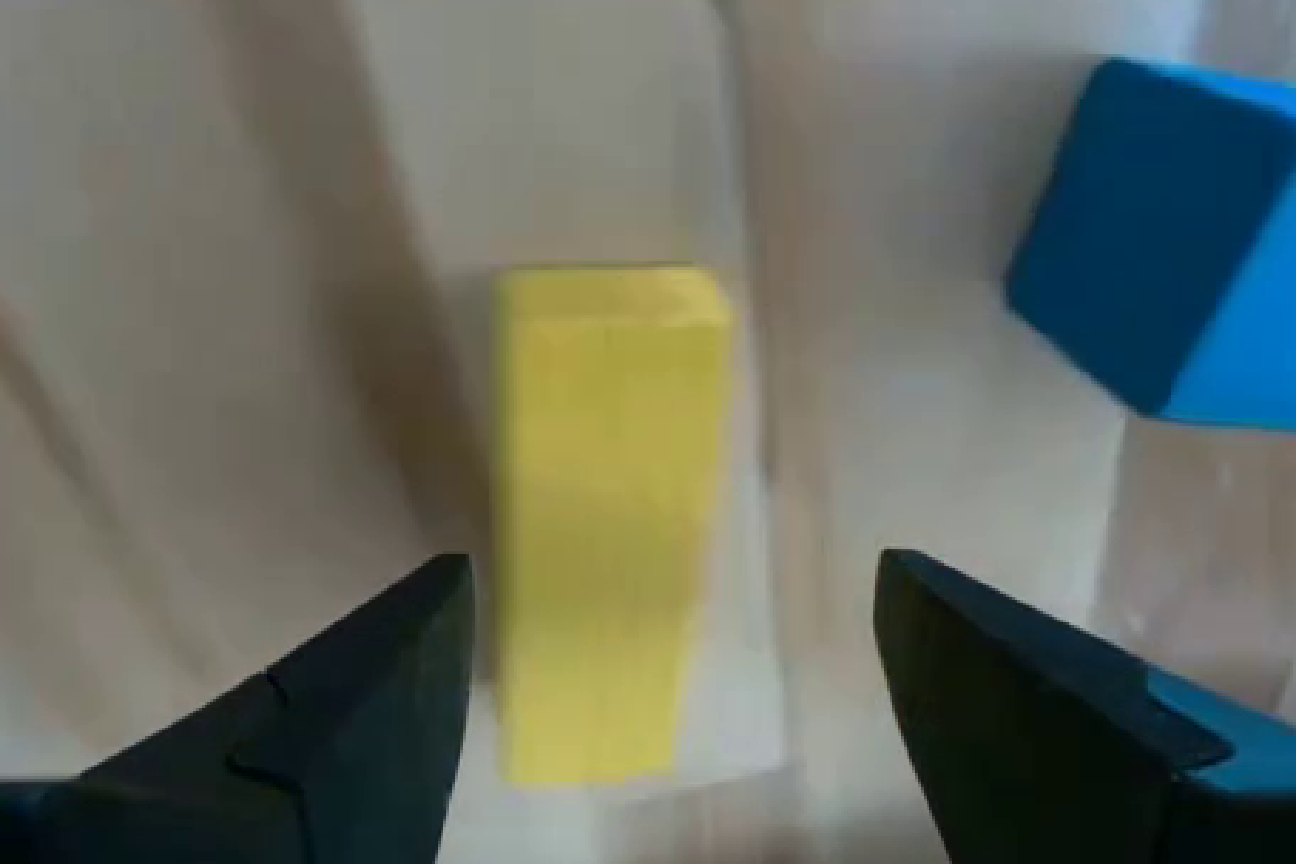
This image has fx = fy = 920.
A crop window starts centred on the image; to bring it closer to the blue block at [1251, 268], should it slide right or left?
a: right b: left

a

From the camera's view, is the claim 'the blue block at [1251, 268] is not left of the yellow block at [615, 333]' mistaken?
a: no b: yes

a

